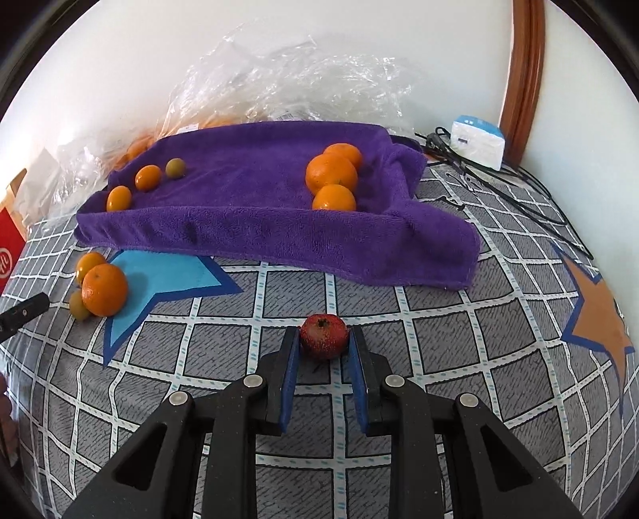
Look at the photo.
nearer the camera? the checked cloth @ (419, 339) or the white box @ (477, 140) the checked cloth
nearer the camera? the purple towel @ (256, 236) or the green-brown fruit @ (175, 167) the purple towel
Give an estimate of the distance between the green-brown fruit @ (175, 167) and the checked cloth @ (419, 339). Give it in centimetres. around 29.7 centimetres
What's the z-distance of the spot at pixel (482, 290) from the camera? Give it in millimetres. around 139 millimetres
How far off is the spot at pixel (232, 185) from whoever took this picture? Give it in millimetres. around 222 millimetres
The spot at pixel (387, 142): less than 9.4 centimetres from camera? no
